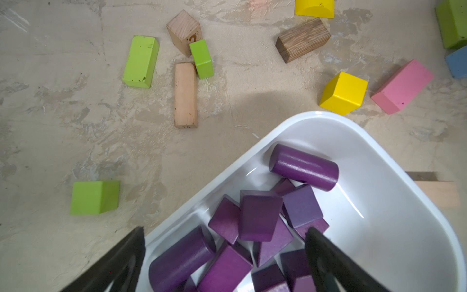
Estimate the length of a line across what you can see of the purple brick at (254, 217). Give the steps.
Physical size ≈ 3.3 cm
Edge pixels: (239, 217), (279, 219)
Size in the image = sqrt((279 - 239)^2 + (219 - 217)^2) = 40 px
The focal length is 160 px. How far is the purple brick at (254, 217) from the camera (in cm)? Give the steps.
Depth = focal length * physical size / size in the image = 160 * 3.3 / 40 = 13.2 cm
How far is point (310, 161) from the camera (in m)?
0.161
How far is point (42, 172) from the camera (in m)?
0.195
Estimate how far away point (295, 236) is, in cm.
17.4
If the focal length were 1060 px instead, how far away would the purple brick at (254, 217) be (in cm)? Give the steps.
Depth = focal length * physical size / size in the image = 1060 * 3.3 / 40 = 87.5 cm
